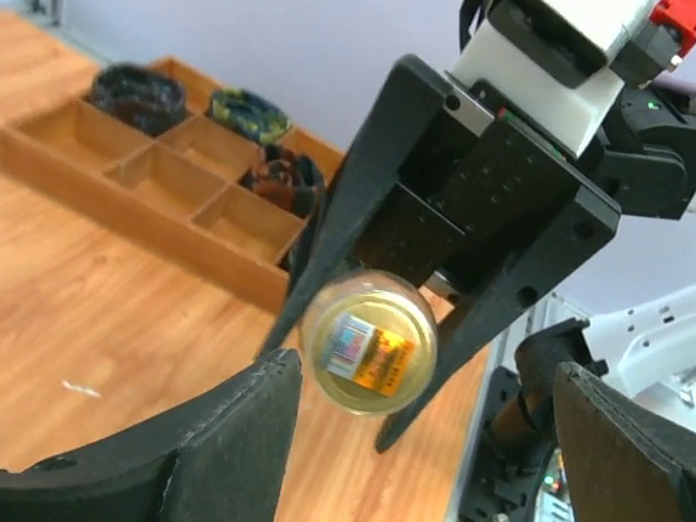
The sticker at (366, 355) less wide than 4.6 centimeters?
Yes.
Between the sticker at (366, 355) and the wooden tray, which is nearer the lens?
The sticker.
